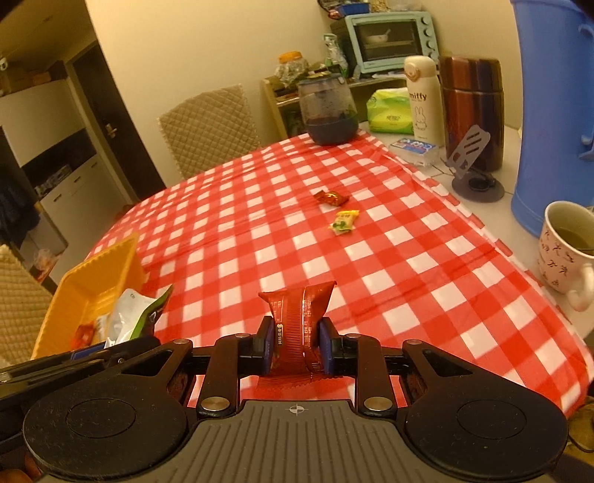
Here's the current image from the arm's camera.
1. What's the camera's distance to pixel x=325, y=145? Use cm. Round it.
60 cm.
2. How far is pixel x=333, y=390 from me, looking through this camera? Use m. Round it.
0.21 m.
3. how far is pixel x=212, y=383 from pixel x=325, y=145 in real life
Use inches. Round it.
24 in.
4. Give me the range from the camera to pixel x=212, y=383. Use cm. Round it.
7 cm.
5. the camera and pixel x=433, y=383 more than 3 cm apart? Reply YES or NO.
YES.
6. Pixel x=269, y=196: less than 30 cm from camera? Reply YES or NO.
NO.
